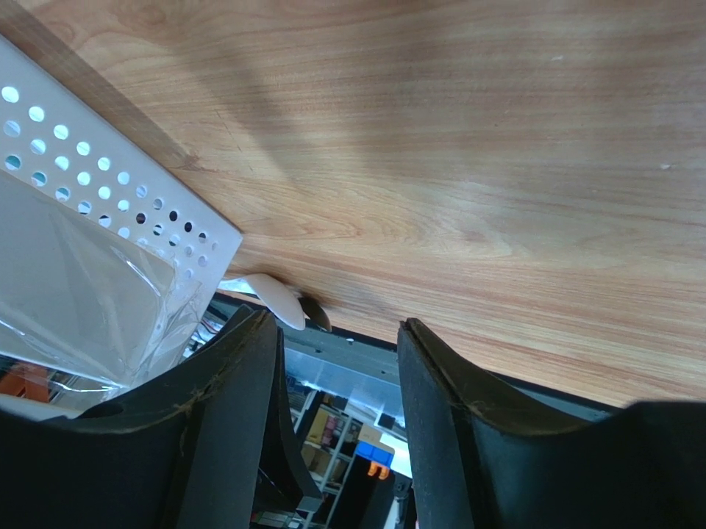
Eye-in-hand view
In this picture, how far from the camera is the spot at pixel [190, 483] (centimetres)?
6.9

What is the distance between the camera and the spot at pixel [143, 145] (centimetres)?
18.8

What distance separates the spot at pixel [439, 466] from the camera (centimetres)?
8.6

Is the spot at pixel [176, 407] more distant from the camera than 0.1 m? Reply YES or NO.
NO

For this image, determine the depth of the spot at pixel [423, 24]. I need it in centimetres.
8.4

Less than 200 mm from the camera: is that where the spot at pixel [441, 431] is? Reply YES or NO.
YES

